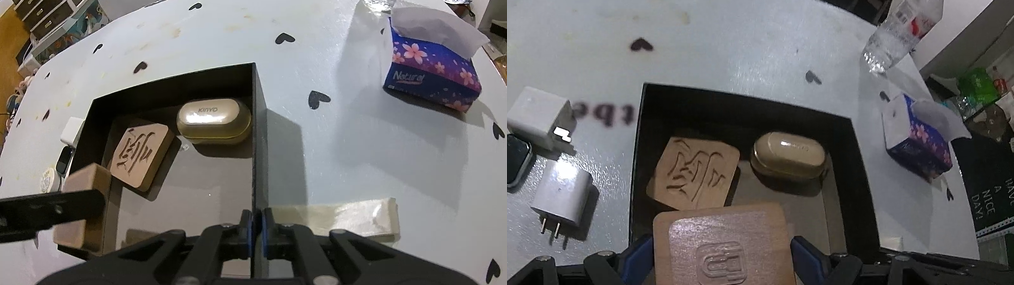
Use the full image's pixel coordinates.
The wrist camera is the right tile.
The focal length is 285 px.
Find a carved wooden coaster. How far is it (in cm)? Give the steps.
Position in the image: (694, 172)
Endpoints: (658, 160), (730, 187)
Apparent size = √((730 - 658)² + (187 - 160)²) = 77 px
Real size ≈ 6.3 cm
Distance from the camera = focal length · real size / apparent size = 285 · 6.3 / 77 = 23.3 cm
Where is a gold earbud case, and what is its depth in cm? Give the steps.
Position in the image: (789, 155)
Endpoints: (783, 180), (793, 134)
Apparent size = √((793 - 783)² + (180 - 134)²) = 47 px
Real size ≈ 4.3 cm
Distance from the camera = focal length · real size / apparent size = 285 · 4.3 / 47 = 26.1 cm
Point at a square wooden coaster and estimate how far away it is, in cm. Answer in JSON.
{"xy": [724, 262], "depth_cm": 12.9}
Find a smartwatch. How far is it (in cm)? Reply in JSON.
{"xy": [510, 161], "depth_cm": 19.5}
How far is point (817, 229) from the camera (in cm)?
26.3
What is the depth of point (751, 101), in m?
0.228
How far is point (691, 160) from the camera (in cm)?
23.7
